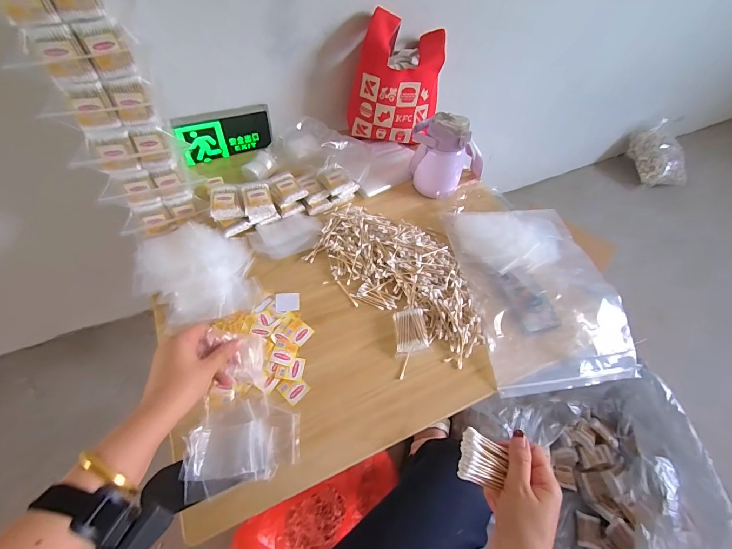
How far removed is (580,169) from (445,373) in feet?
5.74

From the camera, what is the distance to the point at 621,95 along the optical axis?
1.68 metres

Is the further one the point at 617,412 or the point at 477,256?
the point at 617,412

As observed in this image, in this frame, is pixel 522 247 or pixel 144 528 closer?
pixel 144 528

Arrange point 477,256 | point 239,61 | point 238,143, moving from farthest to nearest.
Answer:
1. point 238,143
2. point 239,61
3. point 477,256

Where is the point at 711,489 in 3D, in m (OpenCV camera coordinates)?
(0.790, 0.493, 0.813)

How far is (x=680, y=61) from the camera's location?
5.085ft

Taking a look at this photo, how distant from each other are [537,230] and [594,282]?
0.15 meters

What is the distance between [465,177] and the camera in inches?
34.96

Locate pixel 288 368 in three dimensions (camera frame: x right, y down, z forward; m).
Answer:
(-0.127, 0.156, 0.586)

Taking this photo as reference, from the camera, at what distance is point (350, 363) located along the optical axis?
23.65 inches

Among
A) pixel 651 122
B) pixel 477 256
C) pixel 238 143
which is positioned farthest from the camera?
pixel 651 122

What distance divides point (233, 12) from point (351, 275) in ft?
1.95

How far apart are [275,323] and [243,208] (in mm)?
246

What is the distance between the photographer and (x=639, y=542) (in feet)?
2.58

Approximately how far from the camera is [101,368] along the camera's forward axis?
114.5cm

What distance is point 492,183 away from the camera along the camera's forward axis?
6.442ft

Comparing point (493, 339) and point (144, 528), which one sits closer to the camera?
point (144, 528)

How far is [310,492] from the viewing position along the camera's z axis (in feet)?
2.59

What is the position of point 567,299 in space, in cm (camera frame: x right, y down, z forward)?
(37.9, 4.7, 66.9)

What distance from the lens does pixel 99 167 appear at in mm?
604

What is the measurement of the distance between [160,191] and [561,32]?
1851 mm

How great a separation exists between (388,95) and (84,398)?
49.93 inches
